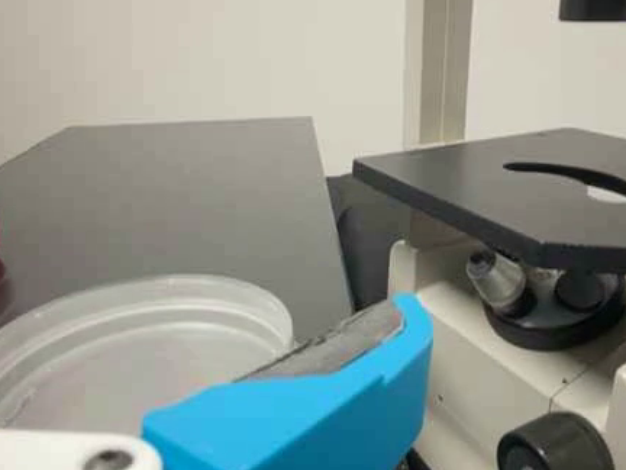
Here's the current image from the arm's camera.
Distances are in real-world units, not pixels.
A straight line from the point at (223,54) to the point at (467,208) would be 73 centimetres long.
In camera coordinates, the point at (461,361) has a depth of 36 centimetres.
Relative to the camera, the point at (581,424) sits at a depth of 28 centimetres.
